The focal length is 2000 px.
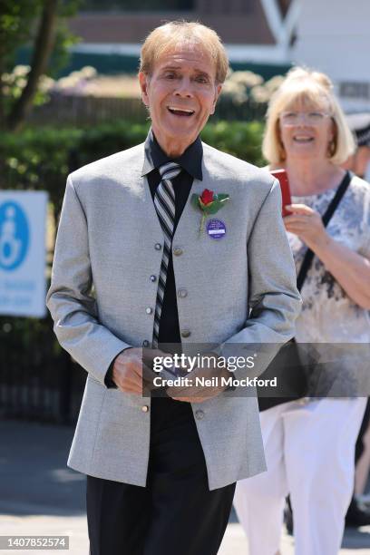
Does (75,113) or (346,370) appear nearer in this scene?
(346,370)

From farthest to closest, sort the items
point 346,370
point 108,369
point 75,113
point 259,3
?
point 259,3, point 75,113, point 346,370, point 108,369

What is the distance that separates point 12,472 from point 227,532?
8.71ft

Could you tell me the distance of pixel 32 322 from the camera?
49.7 ft

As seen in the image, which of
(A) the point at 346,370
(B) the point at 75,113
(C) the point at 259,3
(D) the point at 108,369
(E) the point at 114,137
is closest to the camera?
(D) the point at 108,369

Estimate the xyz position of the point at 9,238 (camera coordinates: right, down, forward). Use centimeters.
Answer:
(-125, -28, 1427)

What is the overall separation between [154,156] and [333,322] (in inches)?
83.8

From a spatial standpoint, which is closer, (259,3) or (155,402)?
(155,402)

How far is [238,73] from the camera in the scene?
35.7 metres

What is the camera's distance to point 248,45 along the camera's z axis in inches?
2827

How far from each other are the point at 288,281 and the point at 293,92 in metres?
2.43

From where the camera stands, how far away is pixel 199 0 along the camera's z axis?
238 ft

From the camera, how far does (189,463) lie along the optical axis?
5595 mm

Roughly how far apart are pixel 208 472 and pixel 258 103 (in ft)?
93.9

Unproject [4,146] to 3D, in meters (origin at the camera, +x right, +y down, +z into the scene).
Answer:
(-1.37, -1.00, 15.20)

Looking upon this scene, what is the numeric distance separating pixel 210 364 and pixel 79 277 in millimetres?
499

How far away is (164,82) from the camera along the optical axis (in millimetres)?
5662

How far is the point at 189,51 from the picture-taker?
221 inches

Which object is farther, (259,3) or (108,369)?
(259,3)

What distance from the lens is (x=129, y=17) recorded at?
72862mm

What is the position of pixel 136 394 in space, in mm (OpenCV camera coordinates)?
(-134, 325, 5544)

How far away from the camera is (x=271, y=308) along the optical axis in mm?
5741

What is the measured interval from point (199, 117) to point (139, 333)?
0.66 metres
